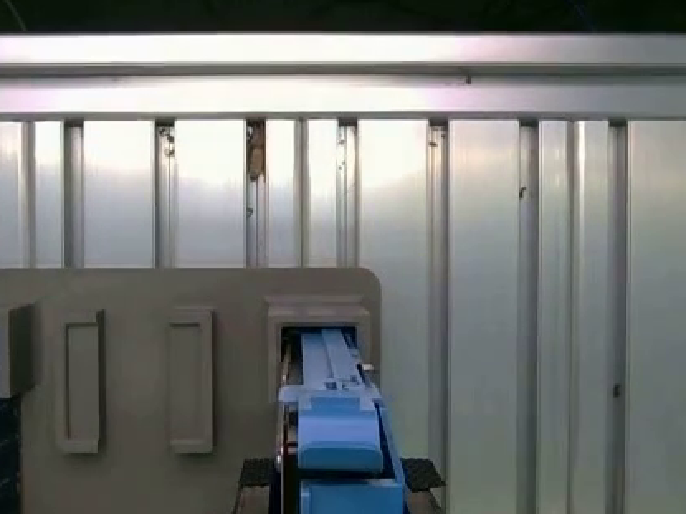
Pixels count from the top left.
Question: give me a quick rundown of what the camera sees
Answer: A silvery metal surface with long parallel grooves fills most of the view, with a metal rail across the top and a dark area beyond it. At the lower left is a flat grey-brown plate with raised rectangular frames, and a blue mechanism pokes up from the bottom into one of them. There are some dark bits of debris in the grooves.

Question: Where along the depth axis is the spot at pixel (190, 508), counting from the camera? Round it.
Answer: 28 cm, roughly.

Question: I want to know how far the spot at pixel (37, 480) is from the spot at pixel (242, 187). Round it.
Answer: Around 15 cm.

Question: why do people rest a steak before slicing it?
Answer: Resting lets the juices settle so less runs out when you cut it.

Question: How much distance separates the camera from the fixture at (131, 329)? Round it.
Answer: 27 cm, roughly.

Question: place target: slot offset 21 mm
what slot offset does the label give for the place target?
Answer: The slot offset is 21 mm.

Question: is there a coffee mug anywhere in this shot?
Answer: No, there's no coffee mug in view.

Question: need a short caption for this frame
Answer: Blue gripper at a grey-brown plate on grooved metal

